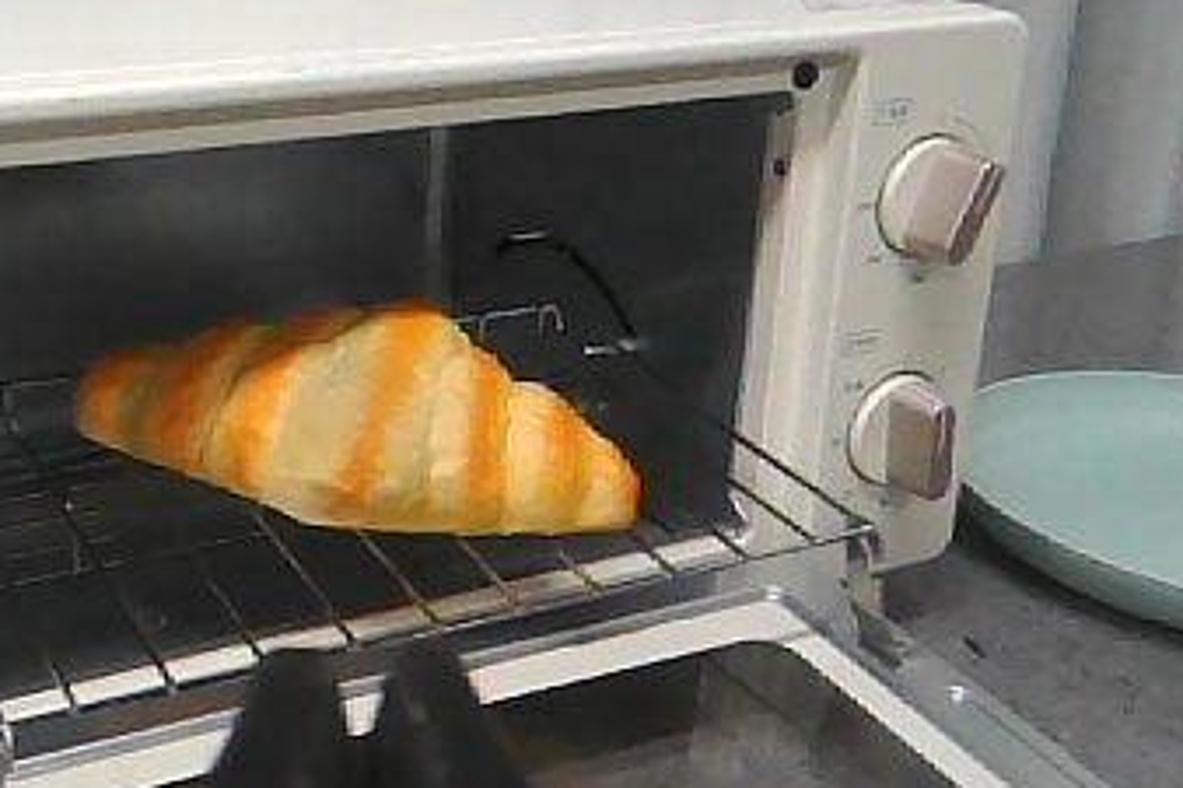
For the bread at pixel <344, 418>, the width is 5.9 cm.
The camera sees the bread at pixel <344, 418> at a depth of 44.4 cm.
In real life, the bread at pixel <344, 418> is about 14.3 cm long.
